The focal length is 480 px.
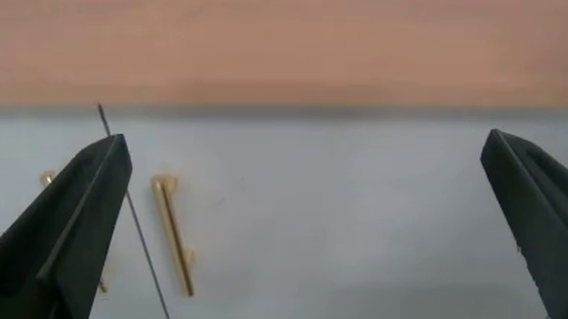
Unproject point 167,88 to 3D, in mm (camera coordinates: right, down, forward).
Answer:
(-72, -43, 292)

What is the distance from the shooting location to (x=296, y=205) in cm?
38.1

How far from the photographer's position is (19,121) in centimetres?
32.1

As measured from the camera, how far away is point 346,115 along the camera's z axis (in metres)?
0.314

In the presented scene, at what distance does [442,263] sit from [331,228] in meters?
0.116

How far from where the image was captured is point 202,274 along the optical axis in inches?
17.96

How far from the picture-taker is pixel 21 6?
1.231 ft

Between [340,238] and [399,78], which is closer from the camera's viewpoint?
[399,78]

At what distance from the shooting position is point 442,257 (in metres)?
0.429

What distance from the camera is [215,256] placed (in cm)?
43.3

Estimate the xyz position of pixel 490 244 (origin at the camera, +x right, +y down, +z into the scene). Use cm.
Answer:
(17.9, 7.4, 41.6)

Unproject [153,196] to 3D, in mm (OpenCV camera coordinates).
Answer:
(-104, 29, 376)

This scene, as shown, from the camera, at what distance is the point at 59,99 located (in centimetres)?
29.8

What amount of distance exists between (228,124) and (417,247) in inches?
8.22

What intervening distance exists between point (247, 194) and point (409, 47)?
0.160 meters

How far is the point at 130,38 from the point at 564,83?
283 millimetres

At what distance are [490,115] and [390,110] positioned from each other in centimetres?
6.6

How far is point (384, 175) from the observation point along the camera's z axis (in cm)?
35.5

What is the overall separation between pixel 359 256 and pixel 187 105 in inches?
8.49

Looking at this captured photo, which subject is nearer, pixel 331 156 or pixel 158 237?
pixel 331 156

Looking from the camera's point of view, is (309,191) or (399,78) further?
(309,191)
